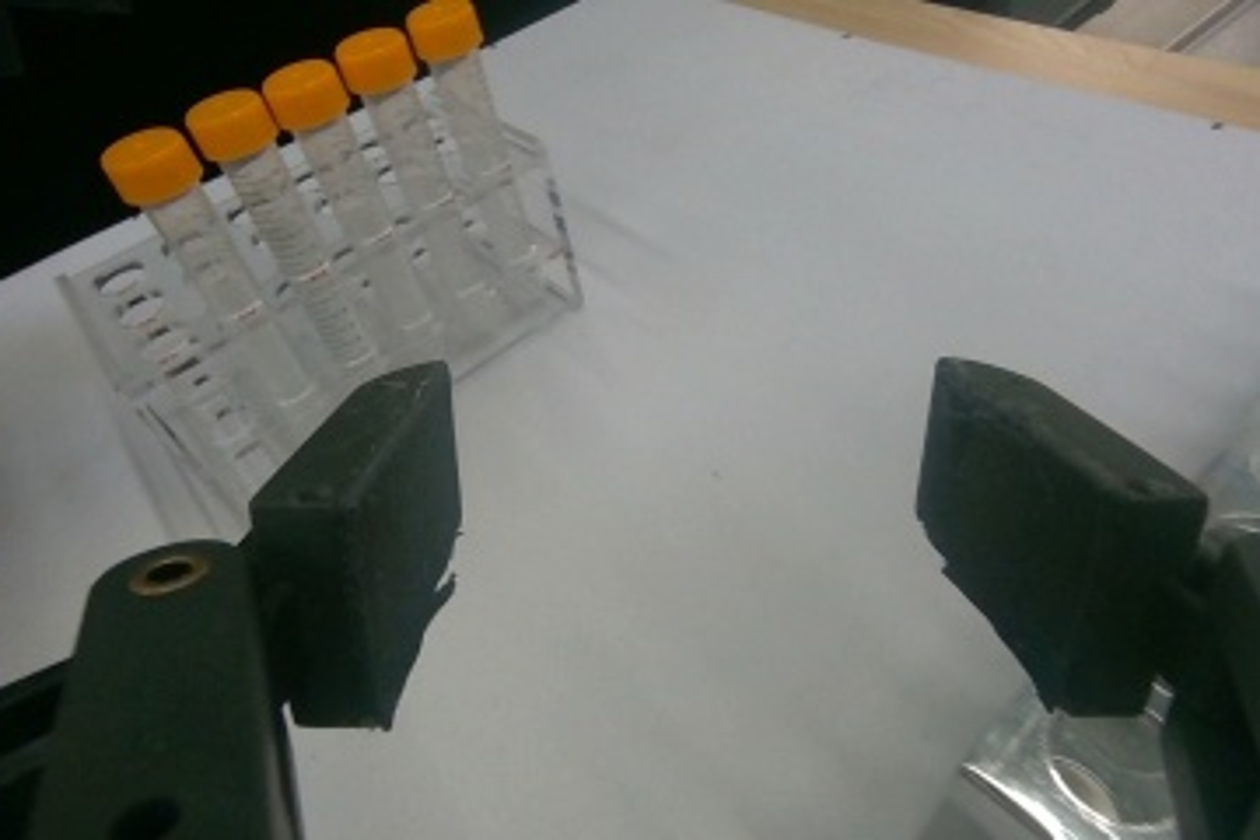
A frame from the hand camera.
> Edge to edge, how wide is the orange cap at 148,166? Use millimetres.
21 millimetres
